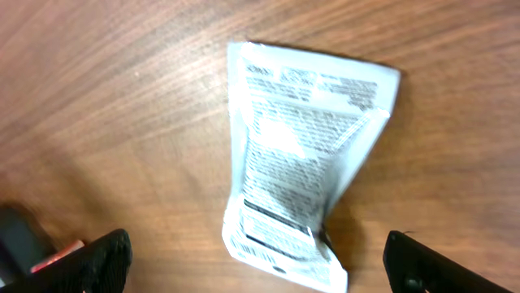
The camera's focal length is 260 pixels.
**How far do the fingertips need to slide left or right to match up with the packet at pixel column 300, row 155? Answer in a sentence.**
With respect to the gripper tips, the lateral displacement of the packet at pixel column 300, row 155 is 2cm right.

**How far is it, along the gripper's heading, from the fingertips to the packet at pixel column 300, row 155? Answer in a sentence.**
The approach depth from the fingertips to the packet at pixel column 300, row 155 is about 4cm.

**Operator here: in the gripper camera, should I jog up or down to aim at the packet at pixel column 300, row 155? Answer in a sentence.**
In the gripper's camera frame, the direction toward the packet at pixel column 300, row 155 is up.

